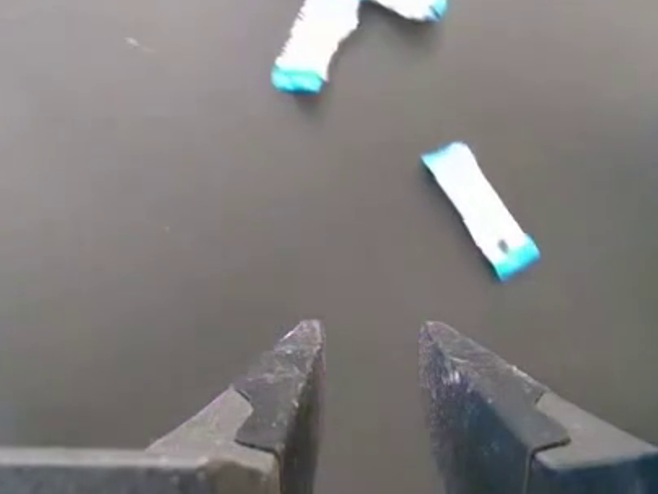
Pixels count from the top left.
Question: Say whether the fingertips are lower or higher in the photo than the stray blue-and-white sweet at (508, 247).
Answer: lower

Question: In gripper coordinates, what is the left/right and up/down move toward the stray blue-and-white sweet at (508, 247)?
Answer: right: 115 millimetres, down: 64 millimetres

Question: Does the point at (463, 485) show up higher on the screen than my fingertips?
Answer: no

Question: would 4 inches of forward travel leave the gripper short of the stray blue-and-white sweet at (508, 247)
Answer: yes

